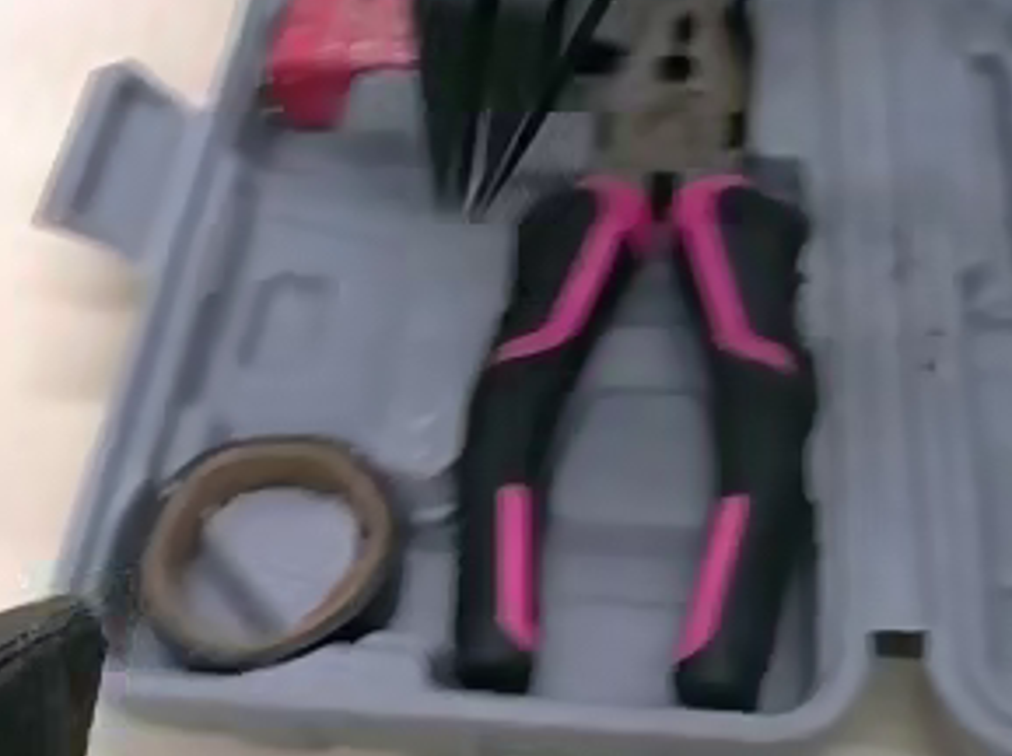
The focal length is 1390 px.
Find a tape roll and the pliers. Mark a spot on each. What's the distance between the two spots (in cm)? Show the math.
Tape roll: pixel (316, 467), depth ≈ 22.1 cm
Pliers: pixel (667, 180), depth ≈ 24.7 cm
Offset in the image plane ≈ 7.9 cm
Depth offset = 24.7 − 22.1 = 2.6 cm
Distance = √(offset in the image plane² + depth offset²) = √(7.9² + 2.6²) = 8.3 cm
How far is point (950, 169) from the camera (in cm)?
23.9
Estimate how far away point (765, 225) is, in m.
0.23
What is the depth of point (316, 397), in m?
0.24
